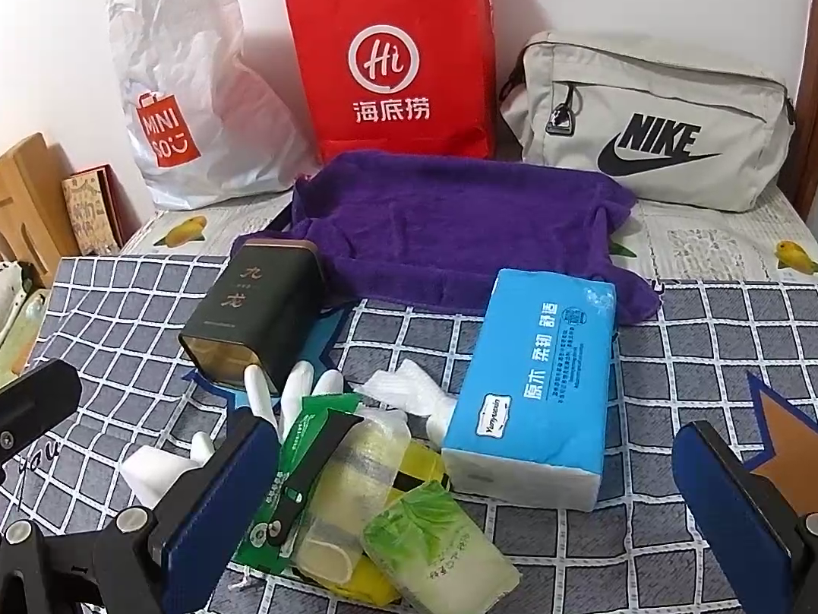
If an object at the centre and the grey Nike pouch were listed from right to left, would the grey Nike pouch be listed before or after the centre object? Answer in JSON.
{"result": "before"}

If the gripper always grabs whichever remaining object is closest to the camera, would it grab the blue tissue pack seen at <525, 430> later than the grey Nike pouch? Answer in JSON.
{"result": "no"}

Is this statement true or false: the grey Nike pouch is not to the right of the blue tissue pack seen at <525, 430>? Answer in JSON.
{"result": "false"}

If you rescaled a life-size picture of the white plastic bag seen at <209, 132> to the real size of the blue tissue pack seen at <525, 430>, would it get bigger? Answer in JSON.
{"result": "no"}

